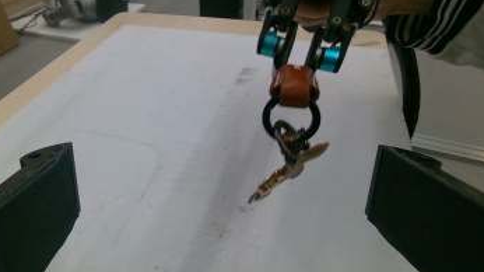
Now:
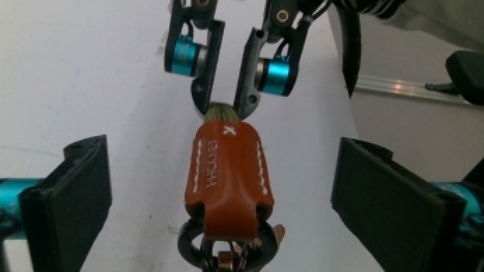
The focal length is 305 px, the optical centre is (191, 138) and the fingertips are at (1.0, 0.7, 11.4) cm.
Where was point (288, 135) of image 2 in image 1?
[346, 150]
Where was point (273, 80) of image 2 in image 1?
[327, 60]
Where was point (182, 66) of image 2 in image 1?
[268, 49]
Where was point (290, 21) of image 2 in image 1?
[341, 23]
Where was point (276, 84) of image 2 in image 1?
[329, 63]
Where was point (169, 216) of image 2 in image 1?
[239, 200]
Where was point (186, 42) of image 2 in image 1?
[272, 35]
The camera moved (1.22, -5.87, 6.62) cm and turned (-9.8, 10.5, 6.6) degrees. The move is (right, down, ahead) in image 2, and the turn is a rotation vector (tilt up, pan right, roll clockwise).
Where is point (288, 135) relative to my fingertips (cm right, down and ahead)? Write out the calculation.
In image 1: (346, 150)
Lens distortion: small
Corrected for the turn = (346, 150) rotated by (9.8, -10.5, -6.6) degrees = (280, 85)
Shift in y = 85 - 135 = -50 px
Pixels from centre = 85 - 138 = -53 px
Depth = (focal length · move down - pixels from centre · move ahead) / shift = (305 · (-5.87) - (-53) · 6.62) / (-50) = (-1790.35 - (-350.86)) / (-50) = -1439.49 / (-50) = 28.8 cm
Right of the camera = (x - centre x) · depth / focal length = (288 - 191) · 28.8 / 305 = 9.2 cm
Down from the camera = (y - centre y) · depth / focal length = (135 - 138) · 28.8 / 305 = -0.3 cm
From the fingertips = (right, down, depth) - fingertips = (9.2, -0.3, 28.8) - (1.0, 0.7, 11.4) = (8.2, -1.0, 17.4) cm
Between the fingers? no
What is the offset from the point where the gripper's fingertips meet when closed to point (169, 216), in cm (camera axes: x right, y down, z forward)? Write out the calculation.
In image 1: (239, 200)
Lens distortion: small
Corrected for the turn = (239, 200) rotated by (9.8, -10.5, -6.6) degrees = (186, 144)
Shift in y = 144 - 216 = -72 px
Pixels from centre = 144 - 138 = 6 px
Depth = (focal length · move down - pixels from centre · move ahead) / shift = (305 · (-5.87) - 6 · 6.62) / (-72) = (-1790.35 - 39.72) / (-72) = -1830.07 / (-72) = 25.4 cm
Right of the camera = (x - centre x) · depth / focal length = (169 - 191) · 25.4 / 305 = -1.8 cm
Down from the camera = (y - centre y) · depth / focal length = (216 - 138) · 25.4 / 305 = 6.5 cm
From the fingertips = (right, down, depth) - fingertips = (-1.8, 6.5, 25.4) - (1.0, 0.7, 11.4) = (-2.8, 5.8, 14.0) cm
Between the fingers? no
